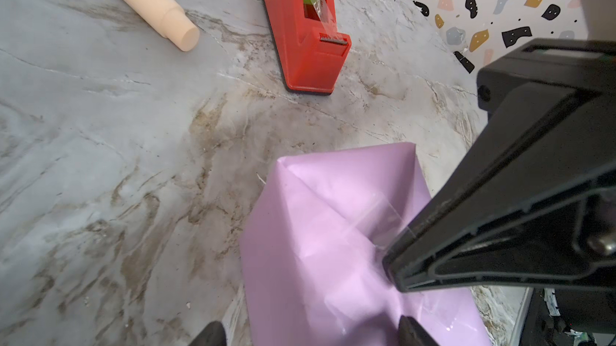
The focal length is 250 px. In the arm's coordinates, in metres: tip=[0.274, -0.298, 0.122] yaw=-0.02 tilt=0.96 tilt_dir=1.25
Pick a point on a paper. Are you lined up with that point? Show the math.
Paper: pixel (308, 268)
Going straight down, the gripper lands at: (310, 338)
Error right in the image: about -0.007 m
Error up in the image: about 0.022 m
Image right, in the arm's axes = (cos(yaw), sin(yaw)) = (cos(-0.02), sin(-0.02)) = (1.000, -0.020)
Image up, in the arm's axes = (-sin(yaw), cos(yaw)) = (0.020, 1.000)
Move = error right * image right + error up * image up = -0.007 * (1.000, -0.020) + 0.022 * (0.020, 1.000) = (-0.007, 0.022) m
Target = tip + move = (0.274, -0.298) + (-0.007, 0.022) = (0.267, -0.276) m
Length of the move = sqrt((-0.007)^2 + 0.022^2) = 0.023 m
Lined up (within 0.02 m)? 0.023 >= 0.02, so no
